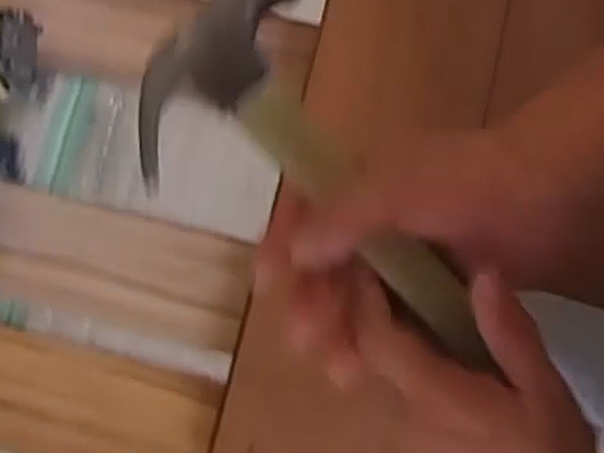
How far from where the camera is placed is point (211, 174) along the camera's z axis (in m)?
0.61

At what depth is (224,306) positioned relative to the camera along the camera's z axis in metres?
0.60

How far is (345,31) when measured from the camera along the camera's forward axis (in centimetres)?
65.4

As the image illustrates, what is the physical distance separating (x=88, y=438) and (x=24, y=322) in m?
0.10

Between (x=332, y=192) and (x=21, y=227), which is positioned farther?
(x=21, y=227)

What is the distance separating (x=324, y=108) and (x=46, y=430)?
325mm

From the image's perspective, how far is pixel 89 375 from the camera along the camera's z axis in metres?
0.60

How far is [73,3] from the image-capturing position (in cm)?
62.7

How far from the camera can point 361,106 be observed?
2.164 feet

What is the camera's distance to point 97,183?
0.62m

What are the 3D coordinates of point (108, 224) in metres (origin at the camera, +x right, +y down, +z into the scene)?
(-0.147, -0.002, 0.612)

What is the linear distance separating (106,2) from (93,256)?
0.661 feet

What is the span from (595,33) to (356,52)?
7.72 inches

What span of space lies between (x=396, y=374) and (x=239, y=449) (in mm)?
247

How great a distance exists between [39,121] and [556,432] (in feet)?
1.51

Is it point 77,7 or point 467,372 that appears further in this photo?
point 77,7

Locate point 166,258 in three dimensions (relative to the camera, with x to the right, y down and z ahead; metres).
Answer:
(-0.102, 0.023, 0.608)

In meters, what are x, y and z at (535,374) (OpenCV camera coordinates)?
(0.101, 0.064, 0.347)

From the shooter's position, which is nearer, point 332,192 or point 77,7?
point 332,192

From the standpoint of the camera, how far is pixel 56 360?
23.79 inches

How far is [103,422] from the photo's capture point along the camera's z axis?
599 mm
